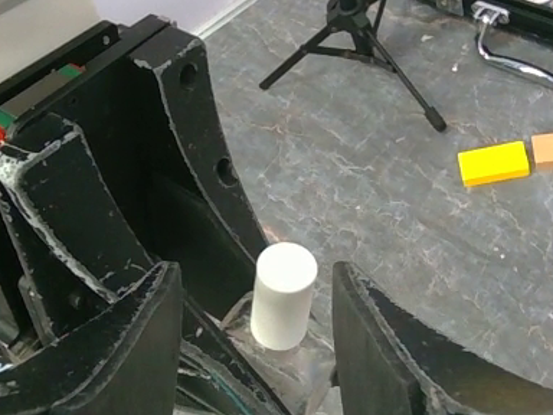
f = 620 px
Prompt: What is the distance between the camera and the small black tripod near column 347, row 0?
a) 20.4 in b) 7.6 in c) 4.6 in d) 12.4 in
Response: a

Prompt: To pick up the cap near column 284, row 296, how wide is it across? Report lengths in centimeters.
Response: 1.5 cm

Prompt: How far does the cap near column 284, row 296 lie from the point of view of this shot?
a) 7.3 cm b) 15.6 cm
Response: b

